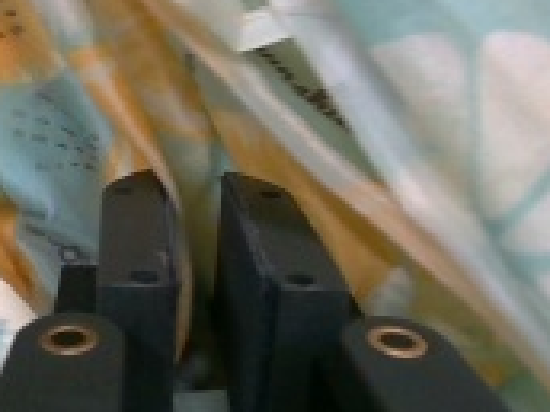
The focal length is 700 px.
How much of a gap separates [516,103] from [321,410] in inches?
1.49

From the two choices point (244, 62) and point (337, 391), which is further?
point (244, 62)

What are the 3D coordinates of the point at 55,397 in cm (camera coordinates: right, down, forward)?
(-1.9, 1.7, 5.9)

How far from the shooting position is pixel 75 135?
9.6 centimetres

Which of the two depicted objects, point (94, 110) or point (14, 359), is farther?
point (94, 110)

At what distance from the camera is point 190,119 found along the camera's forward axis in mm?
97

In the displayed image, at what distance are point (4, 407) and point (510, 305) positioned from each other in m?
0.056

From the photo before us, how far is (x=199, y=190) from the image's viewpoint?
3.87 inches

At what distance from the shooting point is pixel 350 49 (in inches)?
3.20

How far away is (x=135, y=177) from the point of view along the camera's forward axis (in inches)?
3.73

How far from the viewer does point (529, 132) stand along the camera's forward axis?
0.255ft

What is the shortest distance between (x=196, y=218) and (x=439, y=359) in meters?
0.039

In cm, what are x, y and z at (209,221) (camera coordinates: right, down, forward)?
(-0.9, 0.2, 9.8)

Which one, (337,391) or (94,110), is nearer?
(337,391)

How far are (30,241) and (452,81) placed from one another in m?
0.056

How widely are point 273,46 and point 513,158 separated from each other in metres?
0.033

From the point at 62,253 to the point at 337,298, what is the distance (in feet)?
0.125

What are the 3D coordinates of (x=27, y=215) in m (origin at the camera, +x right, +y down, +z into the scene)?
(-0.034, 0.001, 0.091)

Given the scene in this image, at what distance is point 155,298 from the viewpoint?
74 millimetres

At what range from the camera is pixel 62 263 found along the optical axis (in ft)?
0.300

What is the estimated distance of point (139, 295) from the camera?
0.074 meters
